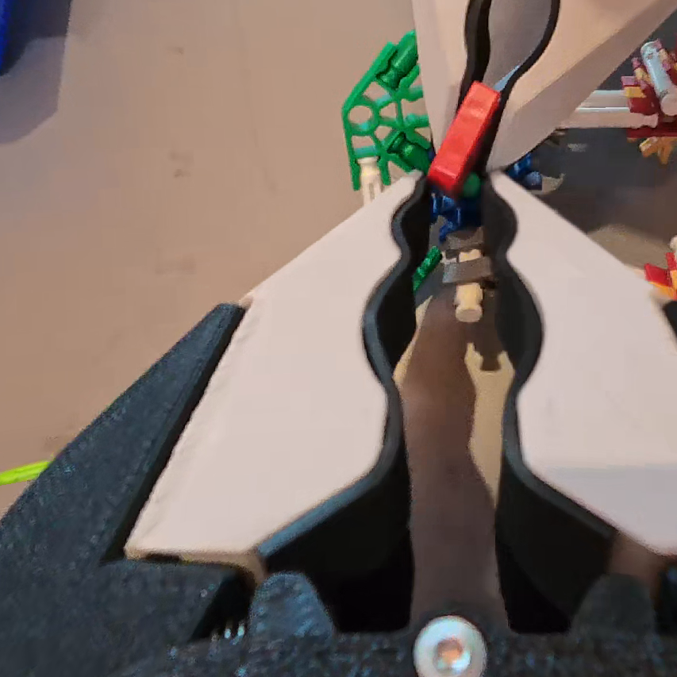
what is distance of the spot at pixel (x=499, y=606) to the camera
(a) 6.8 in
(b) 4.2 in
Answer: a
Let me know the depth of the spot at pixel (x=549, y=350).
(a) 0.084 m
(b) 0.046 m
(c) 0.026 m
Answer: a
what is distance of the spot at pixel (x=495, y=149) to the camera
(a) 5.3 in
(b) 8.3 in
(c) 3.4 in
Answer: a
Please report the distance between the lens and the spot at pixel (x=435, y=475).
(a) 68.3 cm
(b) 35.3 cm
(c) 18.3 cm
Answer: c
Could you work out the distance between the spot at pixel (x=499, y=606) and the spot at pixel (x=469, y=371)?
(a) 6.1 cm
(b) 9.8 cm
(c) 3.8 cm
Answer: a
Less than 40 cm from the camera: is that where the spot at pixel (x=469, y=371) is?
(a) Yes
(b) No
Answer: a
